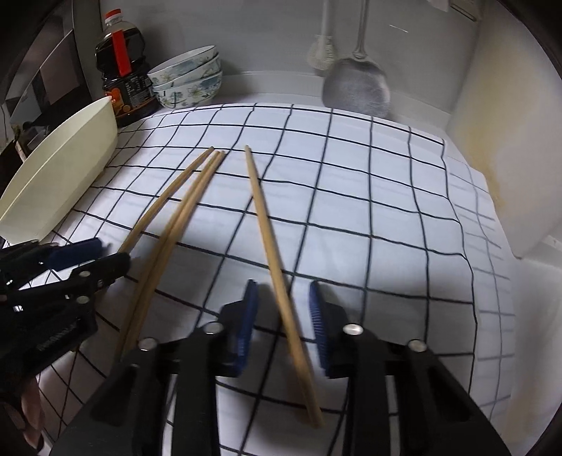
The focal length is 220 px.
pixel x=158, y=107 or pixel x=308, y=306 in front: pixel x=308, y=306
pixel x=208, y=79 depth estimate (millimeters): 235
range to pixel x=418, y=226 (millimeters): 150
pixel x=320, y=155 distance from lens (millimeters): 197
pixel x=332, y=296 camera distance (millimeters): 124
direct distance pixel x=223, y=263–pixel x=320, y=155 (millimeters): 137
depth to pixel x=223, y=263 (millimeters): 136
pixel x=158, y=107 to pixel x=208, y=79 straight line (millimeters): 161
